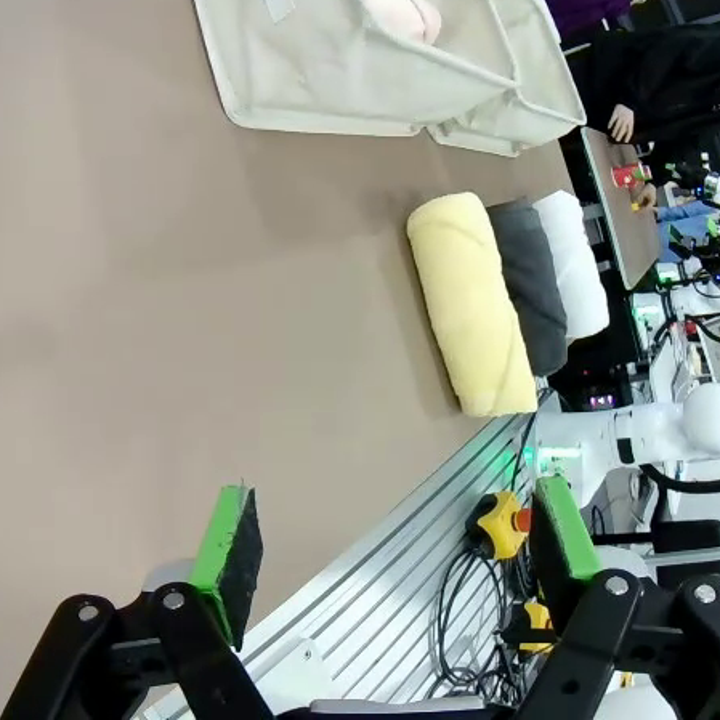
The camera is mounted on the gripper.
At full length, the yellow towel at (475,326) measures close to 208 millimetres.
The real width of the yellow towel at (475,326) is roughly 76 millimetres.
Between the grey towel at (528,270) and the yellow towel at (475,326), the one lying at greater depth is the grey towel.
